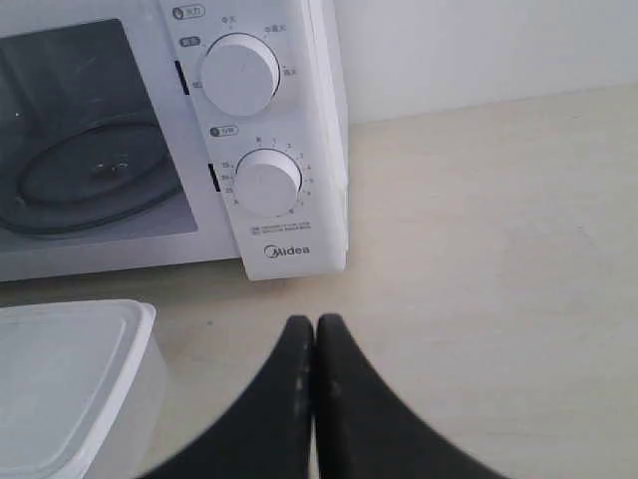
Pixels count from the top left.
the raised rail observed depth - can't see any raised rail
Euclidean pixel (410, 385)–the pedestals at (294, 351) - not in view
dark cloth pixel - no dark cloth visible
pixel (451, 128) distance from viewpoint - 24 inches
